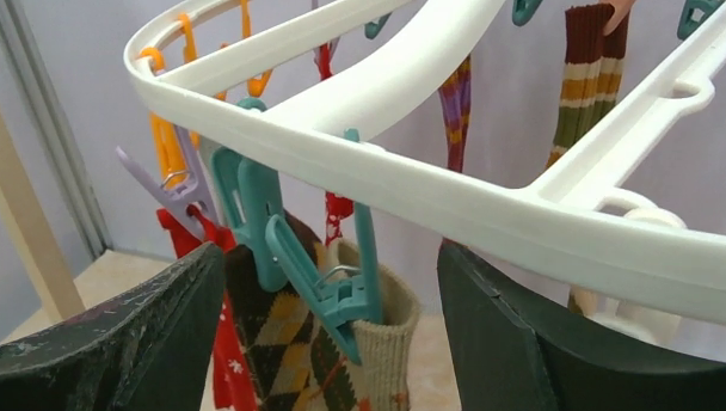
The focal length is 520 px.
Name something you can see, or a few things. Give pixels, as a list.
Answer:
- teal clip (293, 261)
- striped sock (586, 72)
- hanger (510, 215)

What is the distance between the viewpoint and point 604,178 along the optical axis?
0.376 ft

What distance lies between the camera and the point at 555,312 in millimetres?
95

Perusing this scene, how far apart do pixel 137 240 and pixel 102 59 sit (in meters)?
0.30

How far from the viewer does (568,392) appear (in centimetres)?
7.0

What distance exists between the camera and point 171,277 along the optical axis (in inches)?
4.34

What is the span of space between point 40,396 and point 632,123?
135 millimetres

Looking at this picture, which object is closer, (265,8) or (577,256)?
(577,256)

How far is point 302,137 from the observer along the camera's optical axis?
13.3 cm

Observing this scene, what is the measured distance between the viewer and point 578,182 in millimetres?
114

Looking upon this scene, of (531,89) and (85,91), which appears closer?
(531,89)

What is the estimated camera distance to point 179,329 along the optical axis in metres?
0.11

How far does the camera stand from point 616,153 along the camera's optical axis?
0.403 ft

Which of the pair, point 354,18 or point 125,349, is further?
point 354,18

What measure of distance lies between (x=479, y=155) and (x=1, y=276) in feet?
2.18

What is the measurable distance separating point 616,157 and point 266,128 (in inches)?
3.50

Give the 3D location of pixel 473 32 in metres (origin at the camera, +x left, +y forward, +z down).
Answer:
(-0.038, 0.178, -0.060)

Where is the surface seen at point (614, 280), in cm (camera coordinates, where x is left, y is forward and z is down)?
(-4.6, 9.6, 1.4)
